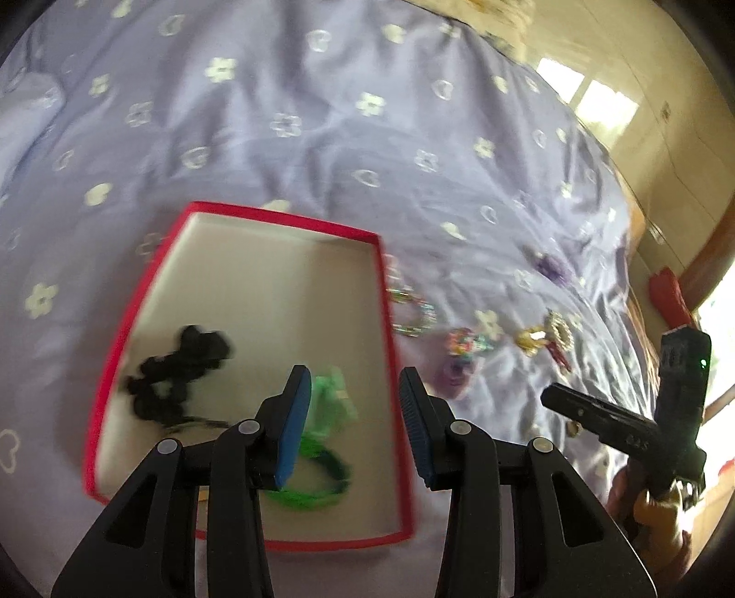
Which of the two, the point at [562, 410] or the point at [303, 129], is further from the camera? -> point at [303, 129]
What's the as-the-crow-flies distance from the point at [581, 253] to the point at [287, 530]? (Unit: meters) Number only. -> 0.812
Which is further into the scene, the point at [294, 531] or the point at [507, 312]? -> point at [507, 312]
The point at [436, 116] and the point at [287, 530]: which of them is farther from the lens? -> point at [436, 116]
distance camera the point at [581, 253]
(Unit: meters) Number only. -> 0.558
